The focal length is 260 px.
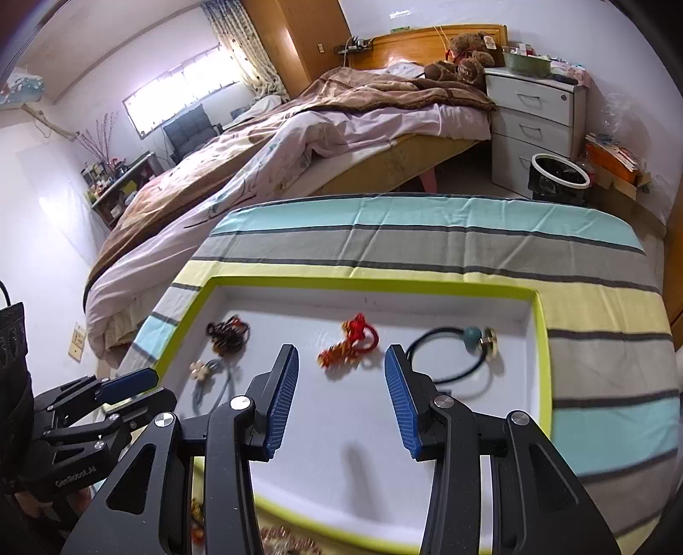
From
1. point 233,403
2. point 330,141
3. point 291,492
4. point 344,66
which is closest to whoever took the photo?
point 233,403

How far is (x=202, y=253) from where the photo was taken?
0.348m

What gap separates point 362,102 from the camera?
0.768 metres

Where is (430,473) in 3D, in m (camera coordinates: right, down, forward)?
(0.051, 0.104, 0.113)

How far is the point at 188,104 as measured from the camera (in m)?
1.876

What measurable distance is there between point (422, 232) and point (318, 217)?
0.125 m

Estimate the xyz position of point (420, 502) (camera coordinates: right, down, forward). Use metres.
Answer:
(0.045, 0.118, 0.103)

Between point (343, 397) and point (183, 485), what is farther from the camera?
point (343, 397)

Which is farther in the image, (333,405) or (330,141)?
(330,141)

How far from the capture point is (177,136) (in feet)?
6.144

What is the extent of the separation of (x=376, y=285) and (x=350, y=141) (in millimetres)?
706

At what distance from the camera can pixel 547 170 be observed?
2.216 ft

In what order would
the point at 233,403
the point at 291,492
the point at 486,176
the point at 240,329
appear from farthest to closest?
the point at 486,176 > the point at 240,329 > the point at 291,492 > the point at 233,403

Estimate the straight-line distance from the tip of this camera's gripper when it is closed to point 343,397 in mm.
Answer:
46

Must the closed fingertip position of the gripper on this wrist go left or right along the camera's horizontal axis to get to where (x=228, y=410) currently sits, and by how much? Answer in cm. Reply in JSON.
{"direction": "left", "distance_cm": 3.6}

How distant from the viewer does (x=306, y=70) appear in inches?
64.01

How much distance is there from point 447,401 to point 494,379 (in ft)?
0.289

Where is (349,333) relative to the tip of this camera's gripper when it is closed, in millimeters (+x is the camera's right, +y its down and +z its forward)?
(5, -7, 37)

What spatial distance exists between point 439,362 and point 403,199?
0.189m

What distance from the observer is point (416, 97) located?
788 mm

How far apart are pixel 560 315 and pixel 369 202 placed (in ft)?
0.751

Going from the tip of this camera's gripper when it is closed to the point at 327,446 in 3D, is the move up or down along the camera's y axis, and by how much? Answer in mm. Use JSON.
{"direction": "down", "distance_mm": 62}

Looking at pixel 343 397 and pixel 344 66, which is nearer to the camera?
pixel 343 397

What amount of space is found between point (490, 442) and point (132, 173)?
284.0cm

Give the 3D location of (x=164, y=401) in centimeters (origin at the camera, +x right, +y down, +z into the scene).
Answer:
(-11.6, 7.6, 13.4)

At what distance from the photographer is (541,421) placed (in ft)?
0.292

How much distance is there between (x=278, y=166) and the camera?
607 millimetres
